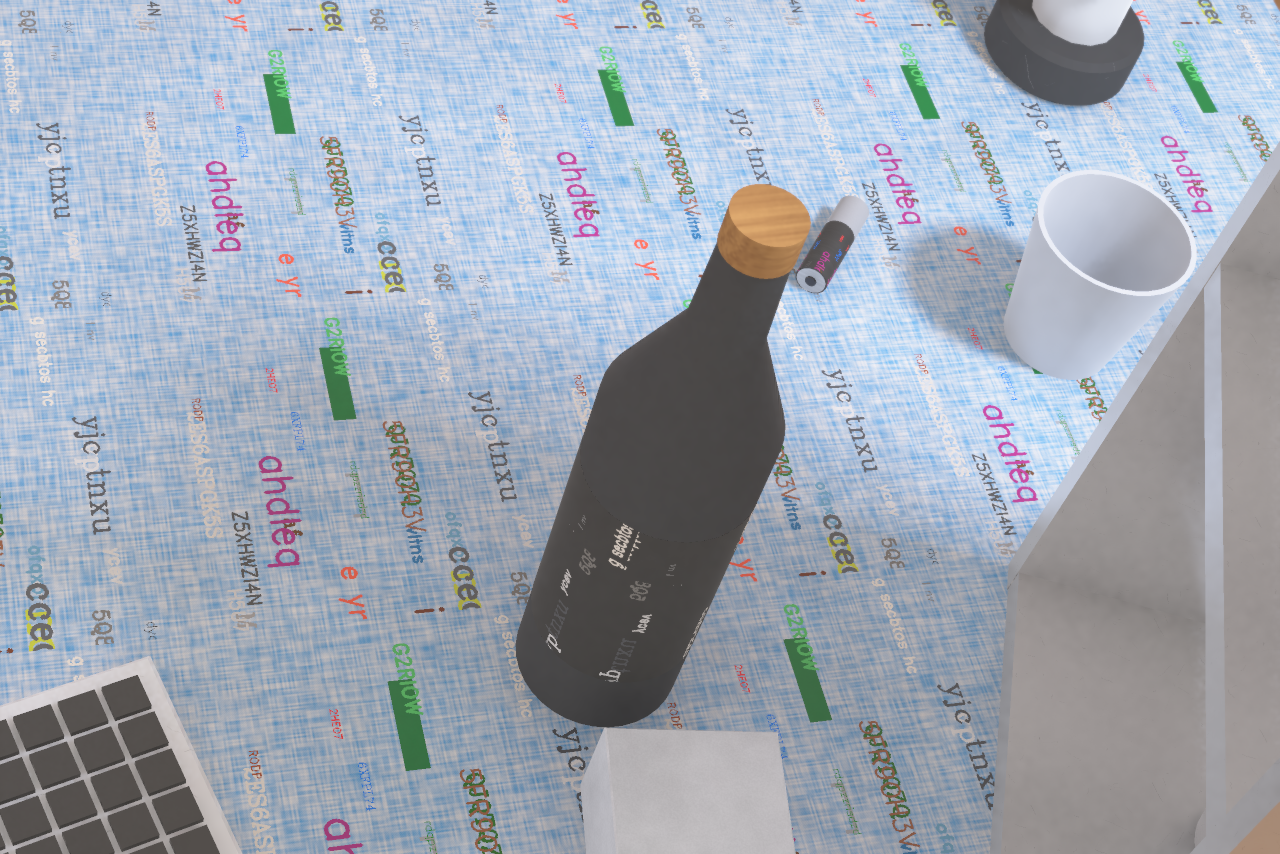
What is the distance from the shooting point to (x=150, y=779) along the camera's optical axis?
0.888 m

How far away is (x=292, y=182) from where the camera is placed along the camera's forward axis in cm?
112.7

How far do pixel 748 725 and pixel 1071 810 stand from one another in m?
0.152

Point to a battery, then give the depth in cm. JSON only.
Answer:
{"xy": [832, 244], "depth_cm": 116.1}

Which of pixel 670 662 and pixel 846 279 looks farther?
pixel 846 279

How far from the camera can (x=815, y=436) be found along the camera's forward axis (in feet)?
3.612

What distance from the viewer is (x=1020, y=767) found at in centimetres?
98.8

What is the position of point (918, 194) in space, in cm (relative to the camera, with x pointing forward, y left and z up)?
(122.7, -15.9, 13.3)

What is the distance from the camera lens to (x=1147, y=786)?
3.271 ft

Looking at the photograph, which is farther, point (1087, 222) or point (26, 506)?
point (1087, 222)

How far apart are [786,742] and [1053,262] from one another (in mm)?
294

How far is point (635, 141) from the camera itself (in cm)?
120.2

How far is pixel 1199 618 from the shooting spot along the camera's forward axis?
3.481ft

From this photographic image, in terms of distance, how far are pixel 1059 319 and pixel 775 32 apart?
10.94 inches

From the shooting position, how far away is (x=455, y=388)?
1.068m

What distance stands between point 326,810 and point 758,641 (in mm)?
224

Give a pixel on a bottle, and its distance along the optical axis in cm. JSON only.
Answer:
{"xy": [664, 481], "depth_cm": 82.5}

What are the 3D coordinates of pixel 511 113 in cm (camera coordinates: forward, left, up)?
(119.4, 7.1, 17.4)

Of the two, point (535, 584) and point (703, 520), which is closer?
point (703, 520)
